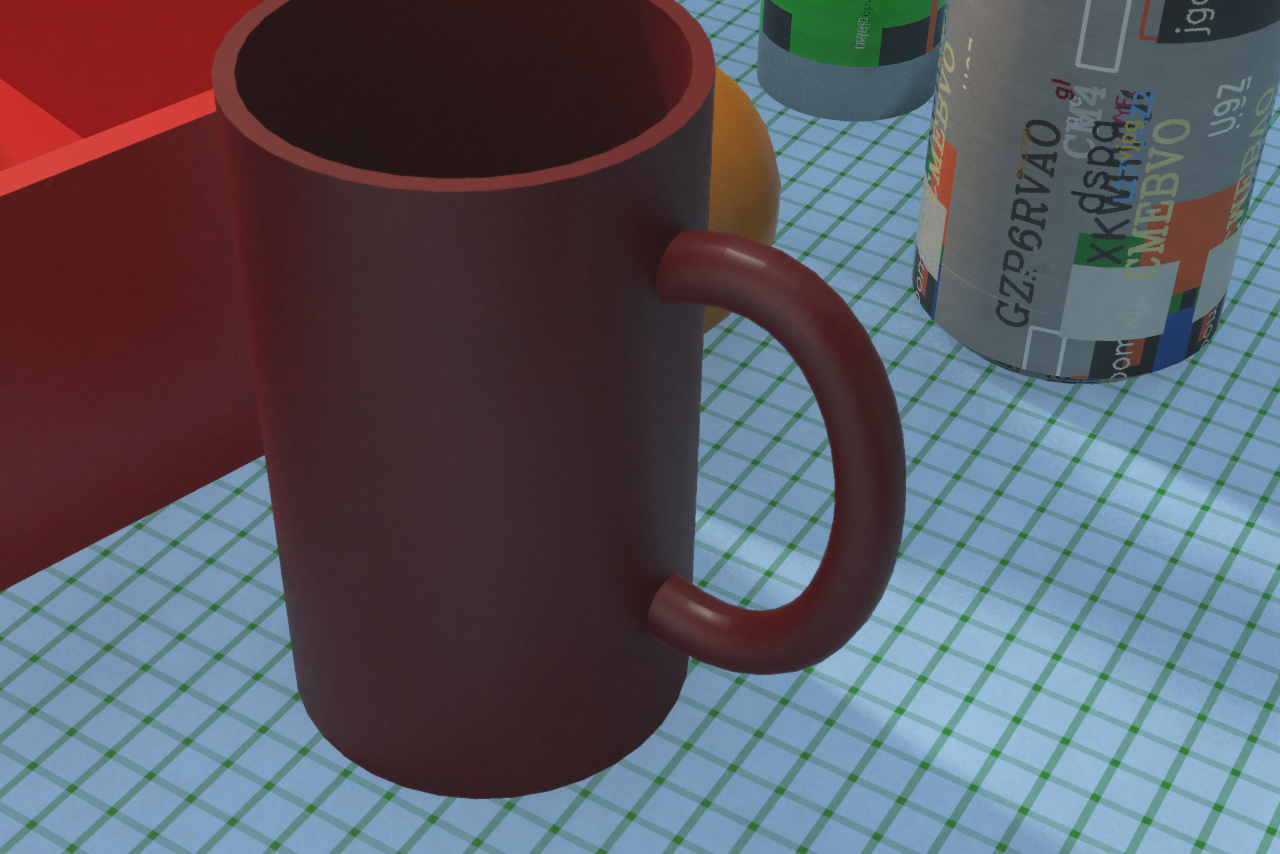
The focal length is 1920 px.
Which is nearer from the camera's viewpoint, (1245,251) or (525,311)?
(525,311)

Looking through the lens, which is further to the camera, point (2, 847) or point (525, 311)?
point (2, 847)

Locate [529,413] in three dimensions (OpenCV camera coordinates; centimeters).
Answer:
(-1.5, -0.2, 25.6)

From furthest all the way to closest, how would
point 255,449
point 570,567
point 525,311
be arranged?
point 255,449 → point 570,567 → point 525,311

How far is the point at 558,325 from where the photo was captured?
0.25 meters

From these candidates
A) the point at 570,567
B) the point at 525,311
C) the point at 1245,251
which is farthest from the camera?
the point at 1245,251

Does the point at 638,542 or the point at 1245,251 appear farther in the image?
the point at 1245,251

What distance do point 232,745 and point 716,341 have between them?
0.14 m

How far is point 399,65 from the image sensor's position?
29.1 cm

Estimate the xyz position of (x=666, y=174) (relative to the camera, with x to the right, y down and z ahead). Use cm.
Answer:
(0.3, -3.3, 24.7)

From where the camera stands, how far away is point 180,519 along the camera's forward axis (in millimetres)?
354

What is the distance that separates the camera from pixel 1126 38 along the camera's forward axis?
1.099 feet

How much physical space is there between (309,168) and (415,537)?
58mm

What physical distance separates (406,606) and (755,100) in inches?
9.26

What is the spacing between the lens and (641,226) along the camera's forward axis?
0.813 ft

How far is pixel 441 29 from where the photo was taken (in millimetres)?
289

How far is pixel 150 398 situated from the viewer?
0.34 meters

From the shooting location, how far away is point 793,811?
0.993 feet

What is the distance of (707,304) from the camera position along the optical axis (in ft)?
0.84

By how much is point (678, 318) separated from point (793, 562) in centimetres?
9.3

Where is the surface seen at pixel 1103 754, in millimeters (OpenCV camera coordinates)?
(76, 53, 313)

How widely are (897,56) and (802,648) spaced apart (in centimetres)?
22.2

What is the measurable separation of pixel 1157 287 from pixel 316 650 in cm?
17.7
